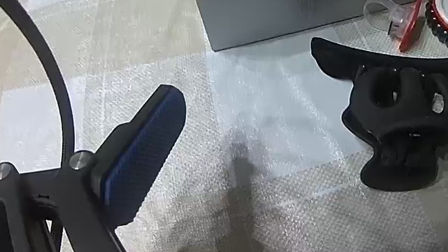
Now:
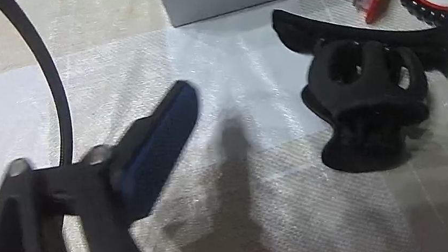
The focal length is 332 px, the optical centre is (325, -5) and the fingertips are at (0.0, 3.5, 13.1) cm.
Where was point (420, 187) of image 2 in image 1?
out of view
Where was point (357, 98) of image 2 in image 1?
[397, 121]
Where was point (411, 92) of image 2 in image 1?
[446, 116]
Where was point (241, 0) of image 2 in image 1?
[281, 27]
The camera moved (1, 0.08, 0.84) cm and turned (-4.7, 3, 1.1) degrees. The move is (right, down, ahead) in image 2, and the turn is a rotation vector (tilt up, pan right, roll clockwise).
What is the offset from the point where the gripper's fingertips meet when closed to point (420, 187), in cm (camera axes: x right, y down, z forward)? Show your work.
Same point in image 1: out of view, so can't triangulate
Depth ≈ 11.3 cm
Right of the camera ≈ 3.8 cm
Down from the camera ≈ 7.7 cm
From the fingertips = (right, down, depth) − fingertips = (3.8, 7.7, 11.3) − (0.0, 3.5, 13.1) = (3.8, 4.2, -1.8) cm
Between the fingers? no
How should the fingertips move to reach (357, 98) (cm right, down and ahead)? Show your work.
Same point in image 1: (397, 121)
Lens distortion: too large to triangulate
Depth ≈ 10.8 cm
Right of the camera ≈ 1.1 cm
Down from the camera ≈ 3.5 cm
From the fingertips = (right, down, depth) − fingertips = (1.1, 3.5, 10.8) − (0.0, 3.5, 13.1) = (1.1, 0.0, -2.3) cm
Between the fingers? yes
